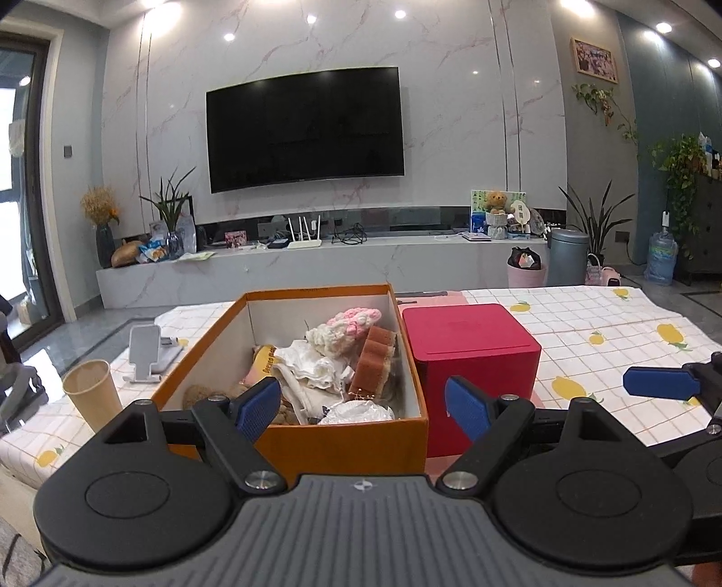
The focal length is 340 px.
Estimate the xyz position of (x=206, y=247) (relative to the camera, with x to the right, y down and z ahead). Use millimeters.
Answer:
(-1023, -367, 2041)

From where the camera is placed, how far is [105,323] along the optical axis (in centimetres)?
170.8

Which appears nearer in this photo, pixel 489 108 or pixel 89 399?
pixel 89 399

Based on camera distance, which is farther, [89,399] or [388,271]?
[388,271]

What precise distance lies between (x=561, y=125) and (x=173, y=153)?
2544 mm

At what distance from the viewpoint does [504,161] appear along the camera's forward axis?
1834 millimetres

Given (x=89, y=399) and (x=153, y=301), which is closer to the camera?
(x=89, y=399)

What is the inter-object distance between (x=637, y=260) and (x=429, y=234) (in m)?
1.776

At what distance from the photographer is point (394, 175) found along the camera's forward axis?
1.806 m

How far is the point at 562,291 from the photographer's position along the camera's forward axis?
0.701 metres

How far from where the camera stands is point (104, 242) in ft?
6.077

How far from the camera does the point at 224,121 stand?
5.505ft

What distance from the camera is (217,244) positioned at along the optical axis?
205.0cm

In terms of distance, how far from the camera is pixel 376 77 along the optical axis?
5.238 feet

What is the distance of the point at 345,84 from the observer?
5.289 feet

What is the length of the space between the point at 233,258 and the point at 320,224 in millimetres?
555

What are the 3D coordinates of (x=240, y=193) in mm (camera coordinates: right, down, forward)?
(-751, -672, 1918)

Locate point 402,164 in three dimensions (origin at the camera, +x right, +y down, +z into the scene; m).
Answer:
(0.221, -0.775, 1.782)

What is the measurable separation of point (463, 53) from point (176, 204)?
2029 millimetres

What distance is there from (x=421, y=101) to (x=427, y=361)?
192.3 centimetres

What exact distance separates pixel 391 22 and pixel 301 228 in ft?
4.715
